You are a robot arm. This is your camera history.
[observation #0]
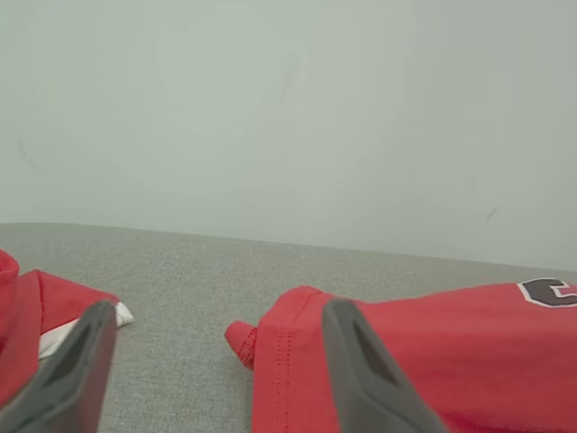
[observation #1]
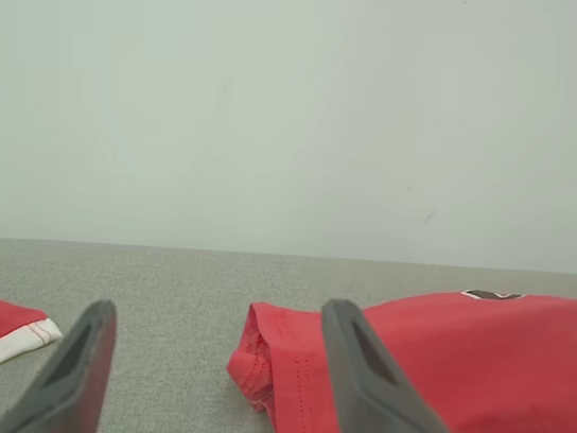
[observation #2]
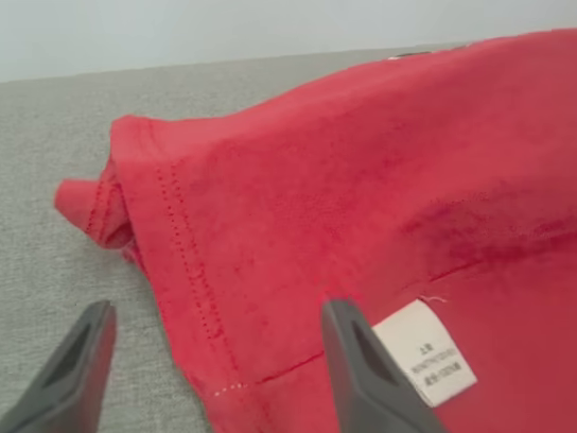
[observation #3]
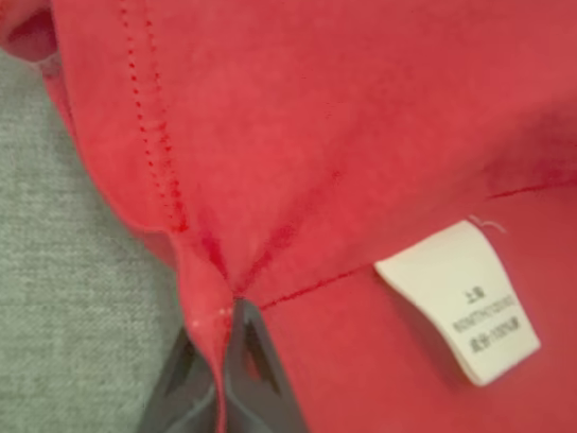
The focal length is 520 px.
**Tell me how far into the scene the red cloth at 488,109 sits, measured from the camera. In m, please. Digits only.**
0.134

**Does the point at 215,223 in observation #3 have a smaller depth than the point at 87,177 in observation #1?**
yes

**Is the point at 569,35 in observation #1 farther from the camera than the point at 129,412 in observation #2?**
yes

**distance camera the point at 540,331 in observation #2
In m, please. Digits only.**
0.187

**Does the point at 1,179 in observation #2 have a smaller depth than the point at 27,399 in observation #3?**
no

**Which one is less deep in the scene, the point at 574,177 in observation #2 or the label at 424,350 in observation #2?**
label at 424,350 in observation #2

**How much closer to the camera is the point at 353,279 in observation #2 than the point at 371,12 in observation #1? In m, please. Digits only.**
0.439

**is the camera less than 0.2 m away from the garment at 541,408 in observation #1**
no

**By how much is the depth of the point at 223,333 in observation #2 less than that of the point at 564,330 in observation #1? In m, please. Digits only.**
0.125

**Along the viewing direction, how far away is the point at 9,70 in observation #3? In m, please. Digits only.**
0.132

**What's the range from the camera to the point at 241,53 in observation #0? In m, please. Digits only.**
0.619

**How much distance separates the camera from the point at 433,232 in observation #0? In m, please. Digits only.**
0.690

